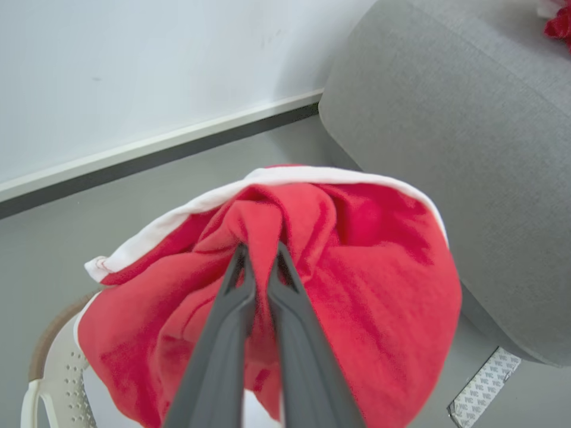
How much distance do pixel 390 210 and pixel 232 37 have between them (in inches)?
17.70

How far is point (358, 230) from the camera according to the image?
0.431ft

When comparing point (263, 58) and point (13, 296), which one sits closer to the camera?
point (13, 296)

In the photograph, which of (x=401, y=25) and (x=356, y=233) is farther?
(x=401, y=25)

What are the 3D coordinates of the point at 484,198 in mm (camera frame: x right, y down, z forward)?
(242, -18, 375)

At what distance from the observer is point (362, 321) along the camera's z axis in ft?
0.326

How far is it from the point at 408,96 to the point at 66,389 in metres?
0.530

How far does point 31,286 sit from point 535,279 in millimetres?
679

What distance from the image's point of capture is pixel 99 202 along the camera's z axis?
1.593 feet

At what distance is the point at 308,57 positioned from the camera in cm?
59.5

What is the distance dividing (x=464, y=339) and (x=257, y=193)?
564 millimetres

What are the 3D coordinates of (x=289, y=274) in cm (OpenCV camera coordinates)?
(0.1, 1.8, 8.7)

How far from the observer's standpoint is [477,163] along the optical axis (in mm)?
370

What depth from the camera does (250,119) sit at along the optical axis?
2.011 ft

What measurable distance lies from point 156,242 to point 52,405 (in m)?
0.238

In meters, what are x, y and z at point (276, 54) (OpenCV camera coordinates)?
(-0.017, -0.292, 0.540)

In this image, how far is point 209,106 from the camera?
53.9 cm

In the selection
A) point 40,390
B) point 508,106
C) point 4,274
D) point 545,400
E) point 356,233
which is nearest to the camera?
point 356,233

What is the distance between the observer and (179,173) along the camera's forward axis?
0.560 m

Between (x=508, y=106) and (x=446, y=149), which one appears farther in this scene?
(x=446, y=149)

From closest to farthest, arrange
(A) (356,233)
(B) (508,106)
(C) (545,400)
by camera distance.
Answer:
(A) (356,233) → (B) (508,106) → (C) (545,400)

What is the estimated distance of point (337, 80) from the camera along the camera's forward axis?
504mm

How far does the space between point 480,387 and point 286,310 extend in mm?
578
